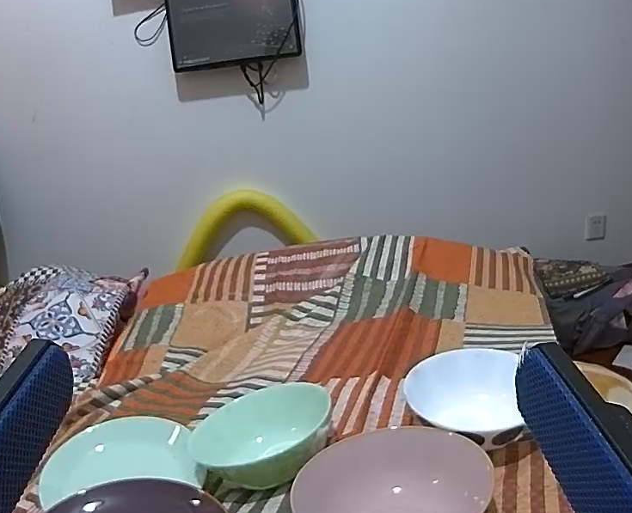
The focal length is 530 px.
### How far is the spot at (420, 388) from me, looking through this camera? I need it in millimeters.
Approximately 514 millimeters

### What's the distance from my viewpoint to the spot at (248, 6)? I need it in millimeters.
Approximately 1417 millimeters

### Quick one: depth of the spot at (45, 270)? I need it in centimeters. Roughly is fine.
Approximately 106 centimeters

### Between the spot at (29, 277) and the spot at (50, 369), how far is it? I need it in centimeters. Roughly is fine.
Approximately 110 centimeters

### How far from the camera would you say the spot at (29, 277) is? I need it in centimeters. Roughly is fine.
Approximately 104 centimeters

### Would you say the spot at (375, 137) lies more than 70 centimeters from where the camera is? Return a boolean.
True

